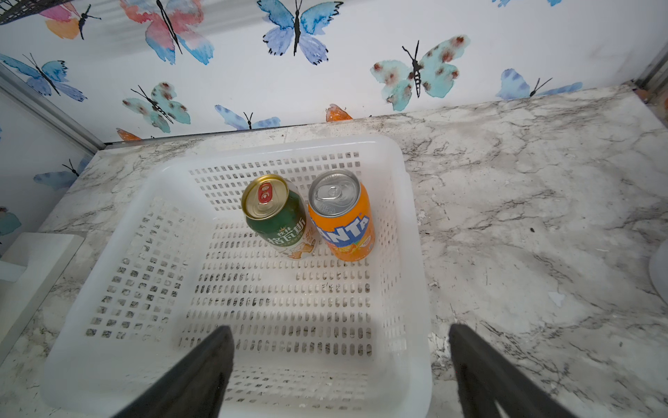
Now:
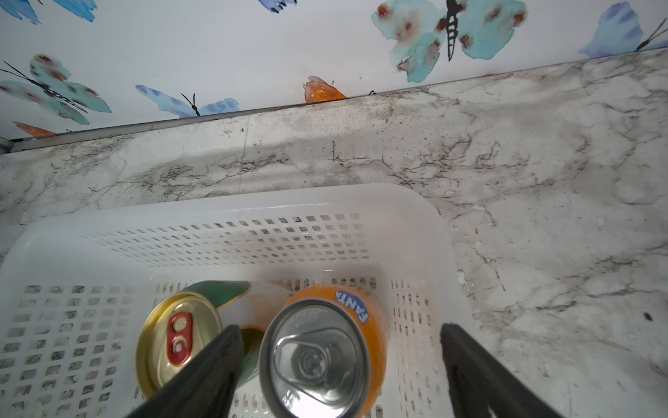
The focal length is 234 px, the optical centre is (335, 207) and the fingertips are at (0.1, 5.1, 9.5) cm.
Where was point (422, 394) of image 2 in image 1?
[389, 242]
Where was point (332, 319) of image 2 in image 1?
[343, 176]
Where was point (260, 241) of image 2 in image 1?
[299, 178]
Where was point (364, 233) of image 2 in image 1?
[361, 170]
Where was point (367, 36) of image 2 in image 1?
[366, 81]
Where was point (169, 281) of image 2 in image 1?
[225, 222]
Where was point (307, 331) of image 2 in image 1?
[331, 182]
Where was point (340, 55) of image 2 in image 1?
[350, 91]
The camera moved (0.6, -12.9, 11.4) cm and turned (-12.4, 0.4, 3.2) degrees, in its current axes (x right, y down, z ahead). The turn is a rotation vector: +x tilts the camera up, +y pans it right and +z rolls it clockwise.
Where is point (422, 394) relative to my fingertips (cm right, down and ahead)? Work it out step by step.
Same point in image 1: (389, 242)
Lens distortion: small
With the camera's turn undone = (389, 242) rotated by (12.4, -0.4, -3.2) degrees = (387, 188)
Shift in y = 188 − 394 = -206 px
Pixels from centre = 188 − 207 = -19 px
Depth = (focal length × move down − pixels from centre × move ahead) / shift = (234 × (-12.9) − (-19) × 11.4) / (-206) = (-3018.6 − (-216.6)) / (-206) = -2802 / (-206) = 13.6 cm
Right of the camera ≈ 5.0 cm
Down from the camera ≈ 10.1 cm
From the fingertips = (right, down, depth) − fingertips = (5.0, 10.1, 13.6) − (0.1, 5.1, 9.5) = (4.9, 5.0, 4.1) cm
Between the fingers? no
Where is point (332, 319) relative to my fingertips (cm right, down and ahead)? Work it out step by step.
Same point in image 1: (343, 176)
Lens distortion: small
With the camera's turn undone = (343, 176) rotated by (12.4, -0.4, -3.2) degrees = (338, 122)
Shift in y = 122 − 319 = -197 px
Pixels from centre = 122 − 207 = -85 px
Depth = (focal length × move down − pixels from centre × move ahead) / shift = (234 × (-12.9) − (-85) × 11.4) / (-197) = (-3018.6 − (-969)) / (-197) = -2049.6 / (-197) = 10.4 cm
Right of the camera ≈ -0.2 cm
Down from the camera ≈ 4.6 cm
From the fingertips = (right, down, depth) − fingertips = (-0.2, 4.6, 10.4) − (0.1, 5.1, 9.5) = (-0.3, -0.5, 0.9) cm
Between the fingers? maybe
